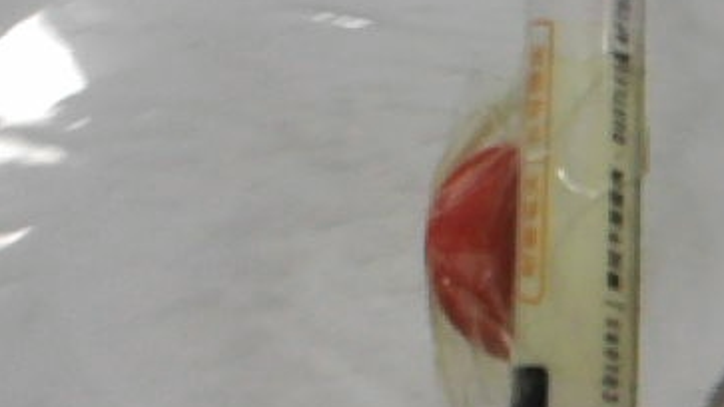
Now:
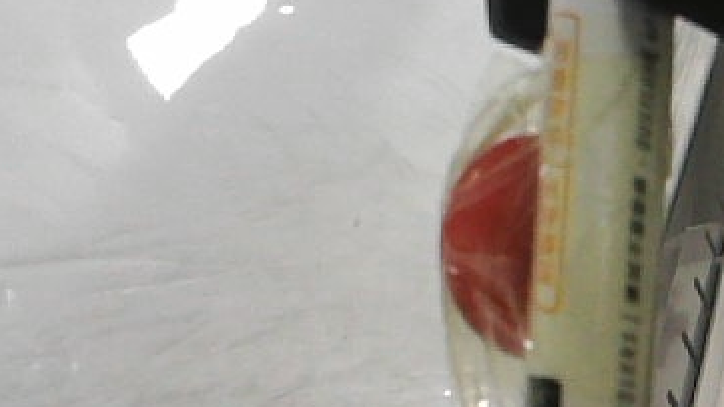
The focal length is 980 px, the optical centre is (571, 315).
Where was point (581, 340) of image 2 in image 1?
moved
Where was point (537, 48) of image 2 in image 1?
moved
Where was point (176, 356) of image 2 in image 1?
[439, 149]
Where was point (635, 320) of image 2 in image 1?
moved
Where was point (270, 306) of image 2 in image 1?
hidden
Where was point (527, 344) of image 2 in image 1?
moved
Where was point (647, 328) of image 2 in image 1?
moved
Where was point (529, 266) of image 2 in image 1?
moved
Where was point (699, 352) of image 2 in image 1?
out of view
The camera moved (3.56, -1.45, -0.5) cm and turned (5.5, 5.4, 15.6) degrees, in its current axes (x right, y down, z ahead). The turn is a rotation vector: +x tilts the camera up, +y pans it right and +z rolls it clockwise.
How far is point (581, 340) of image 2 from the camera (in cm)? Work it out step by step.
Match in image 1: it moved, so can't triangulate
Depth ≈ 11.2 cm
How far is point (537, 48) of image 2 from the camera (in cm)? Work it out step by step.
Match in image 1: it moved, so can't triangulate
Depth ≈ 12.4 cm
